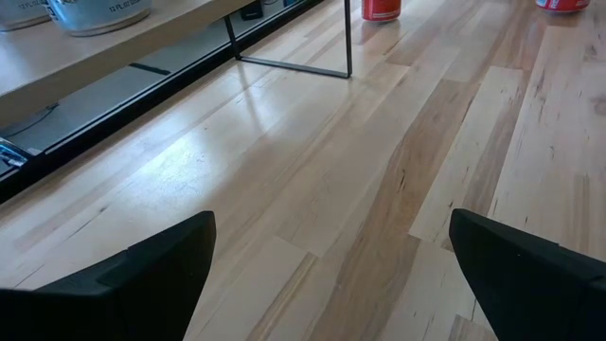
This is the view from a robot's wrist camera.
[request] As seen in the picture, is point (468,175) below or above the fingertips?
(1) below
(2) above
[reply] (2)
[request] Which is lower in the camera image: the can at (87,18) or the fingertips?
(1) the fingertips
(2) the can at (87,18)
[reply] (1)
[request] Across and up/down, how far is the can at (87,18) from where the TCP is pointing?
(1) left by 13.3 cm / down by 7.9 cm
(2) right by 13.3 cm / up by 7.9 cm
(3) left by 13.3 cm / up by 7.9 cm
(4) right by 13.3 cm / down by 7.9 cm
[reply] (3)
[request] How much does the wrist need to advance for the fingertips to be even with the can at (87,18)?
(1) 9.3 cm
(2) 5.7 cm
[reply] (1)
